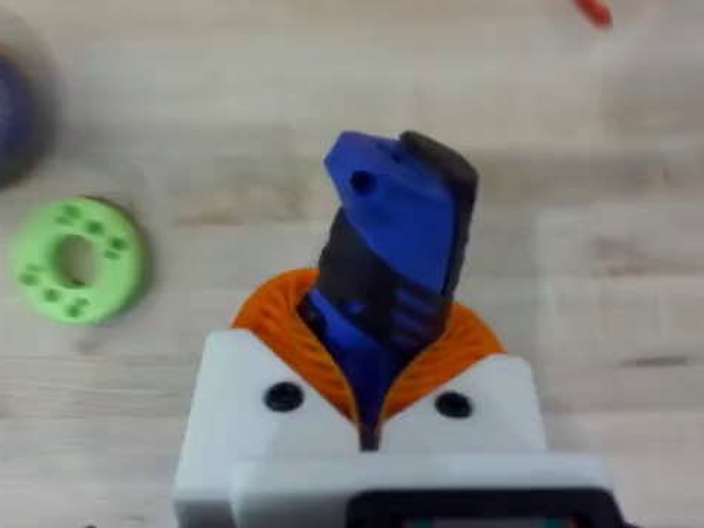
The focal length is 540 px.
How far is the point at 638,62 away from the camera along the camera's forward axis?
0.363 meters

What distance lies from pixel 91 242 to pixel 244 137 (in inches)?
5.16

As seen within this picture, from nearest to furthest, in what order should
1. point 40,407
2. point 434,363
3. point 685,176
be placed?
point 434,363
point 685,176
point 40,407

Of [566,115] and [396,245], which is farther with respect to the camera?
[566,115]

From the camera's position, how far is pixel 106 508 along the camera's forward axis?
399mm

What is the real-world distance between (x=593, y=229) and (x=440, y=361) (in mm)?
274

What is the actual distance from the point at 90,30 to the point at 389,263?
344 millimetres

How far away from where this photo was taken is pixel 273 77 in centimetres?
37.5

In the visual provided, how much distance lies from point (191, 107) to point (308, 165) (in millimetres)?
93

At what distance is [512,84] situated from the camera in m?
0.368

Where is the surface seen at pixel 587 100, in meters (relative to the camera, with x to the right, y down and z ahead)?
(0.161, -0.112, 0.366)

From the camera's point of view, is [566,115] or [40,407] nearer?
[566,115]

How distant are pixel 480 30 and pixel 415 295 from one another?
282 millimetres

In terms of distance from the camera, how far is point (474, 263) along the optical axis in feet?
1.237

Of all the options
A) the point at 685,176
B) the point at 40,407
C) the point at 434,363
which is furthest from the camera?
the point at 40,407

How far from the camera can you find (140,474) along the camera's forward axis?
1.302ft

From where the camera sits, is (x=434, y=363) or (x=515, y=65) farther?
(x=515, y=65)

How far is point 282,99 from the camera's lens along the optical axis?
1.234ft

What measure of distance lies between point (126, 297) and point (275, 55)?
19.9 centimetres

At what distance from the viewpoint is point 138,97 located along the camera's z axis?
1.250 feet

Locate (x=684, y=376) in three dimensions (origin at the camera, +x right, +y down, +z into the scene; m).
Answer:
(0.230, 0.078, 0.373)

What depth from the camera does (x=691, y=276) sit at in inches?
14.55

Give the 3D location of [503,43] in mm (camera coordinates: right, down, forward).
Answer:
(104, -152, 366)
